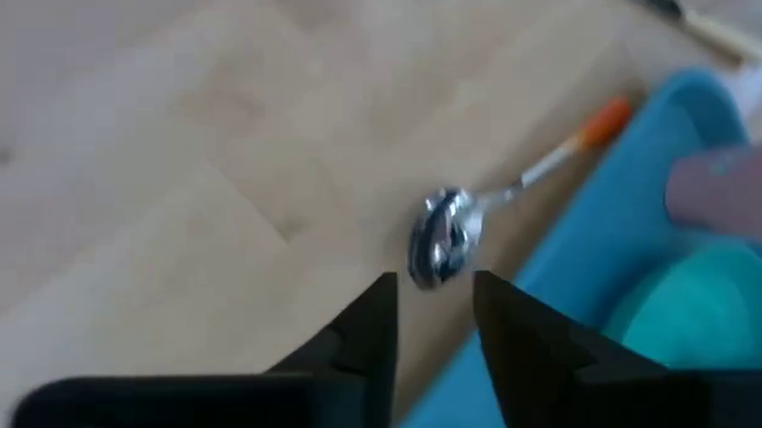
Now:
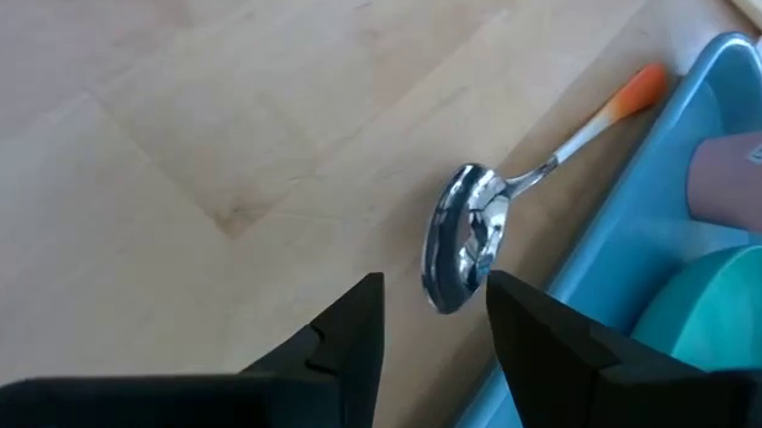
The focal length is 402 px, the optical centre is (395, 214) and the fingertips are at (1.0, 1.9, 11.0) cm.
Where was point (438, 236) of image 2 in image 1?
[418, 239]
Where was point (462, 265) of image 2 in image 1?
[436, 257]
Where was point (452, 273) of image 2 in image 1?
[428, 263]
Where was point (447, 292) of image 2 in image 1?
[425, 276]
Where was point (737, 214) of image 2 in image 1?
[707, 220]
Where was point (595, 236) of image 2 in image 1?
[555, 238]
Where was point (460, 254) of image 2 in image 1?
[435, 250]
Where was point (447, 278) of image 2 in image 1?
[424, 267]
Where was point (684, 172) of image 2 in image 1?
[660, 187]
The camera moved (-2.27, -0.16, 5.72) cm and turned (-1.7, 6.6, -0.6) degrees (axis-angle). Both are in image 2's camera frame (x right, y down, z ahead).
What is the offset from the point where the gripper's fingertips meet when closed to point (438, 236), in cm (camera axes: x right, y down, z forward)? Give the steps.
In image 1: (418, 239)
Lens distortion: small
With the camera's turn undone = (418, 239) rotated by (1.7, -6.6, 0.6) degrees = (371, 227)
Parallax in x = 371 - 438 = -67 px
Pixels from centre = 371 - 395 = -24 px
Depth = (focal length * move right - pixels from centre * move ahead) / parallax = (402 * (-2.27) - (-24) * 5.72) / (-67) = (-912.54 - (-137.28)) / (-67) = -775.26 / (-67) = 11.6 cm
Right of the camera = (x - centre x) * depth / focal length = (438 - 395) * 11.6 / 402 = 1.2 cm
Down from the camera = (y - centre y) * depth / focal length = (236 - 214) * 11.6 / 402 = 0.6 cm
Offset = (right, down, depth) - fingertips = (1.2, 0.6, 11.6) - (1.0, 1.9, 11.0) = (0.2, -1.3, 0.6) cm
If I closed now, would that point be between the fingertips? maybe
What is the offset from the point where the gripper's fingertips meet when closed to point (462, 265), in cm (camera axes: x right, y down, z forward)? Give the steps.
In image 1: (436, 257)
Lens distortion: small
With the camera's turn undone = (436, 257) rotated by (1.7, -6.6, 0.6) degrees = (389, 245)
Parallax in x = 389 - 462 = -73 px
Pixels from centre = 389 - 395 = -6 px
Depth = (focal length * move right - pixels from centre * move ahead) / parallax = (402 * (-2.27) - (-6) * 5.72) / (-73) = (-912.54 - (-34.32)) / (-73) = -878.22 / (-73) = 12.0 cm
Right of the camera = (x - centre x) * depth / focal length = (462 - 395) * 12.0 / 402 = 2.0 cm
Down from the camera = (y - centre y) * depth / focal length = (265 - 214) * 12.0 / 402 = 1.5 cm
Offset = (right, down, depth) - fingertips = (2.0, 1.5, 12.0) - (1.0, 1.9, 11.0) = (1.0, -0.4, 1.0) cm
If I closed now, would that point be between the fingertips? maybe
